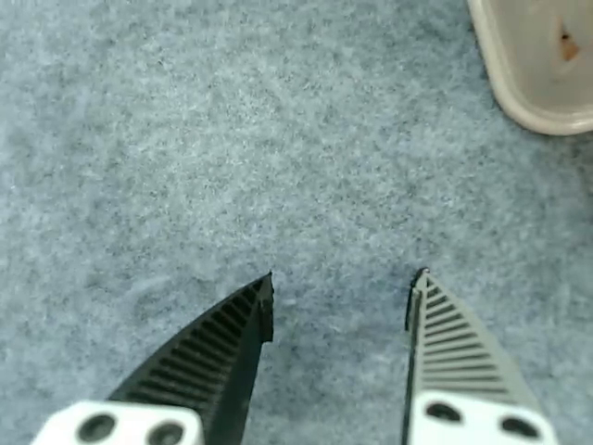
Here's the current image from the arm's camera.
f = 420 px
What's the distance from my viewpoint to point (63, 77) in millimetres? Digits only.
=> 151
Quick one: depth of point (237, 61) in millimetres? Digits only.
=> 139
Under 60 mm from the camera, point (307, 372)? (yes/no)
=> no
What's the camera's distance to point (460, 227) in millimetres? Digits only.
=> 121
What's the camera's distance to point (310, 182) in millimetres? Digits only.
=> 130
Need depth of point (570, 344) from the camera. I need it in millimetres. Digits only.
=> 112
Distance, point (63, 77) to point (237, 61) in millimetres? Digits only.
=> 65
